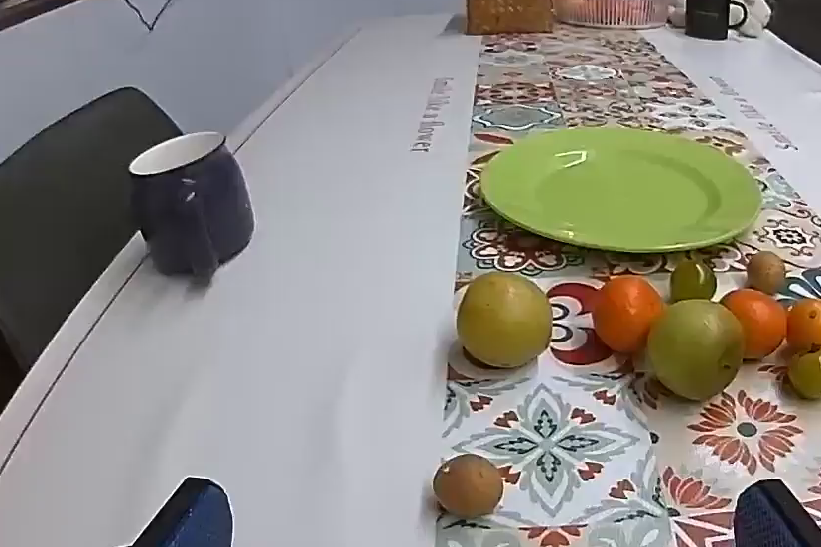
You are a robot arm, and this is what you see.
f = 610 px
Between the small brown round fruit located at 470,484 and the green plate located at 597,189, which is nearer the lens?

The small brown round fruit.

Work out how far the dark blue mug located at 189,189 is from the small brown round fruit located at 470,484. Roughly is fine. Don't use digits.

Twenty-eight centimetres.

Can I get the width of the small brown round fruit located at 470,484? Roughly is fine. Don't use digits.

Three centimetres.

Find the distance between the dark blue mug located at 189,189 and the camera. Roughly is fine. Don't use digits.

Thirty-eight centimetres.

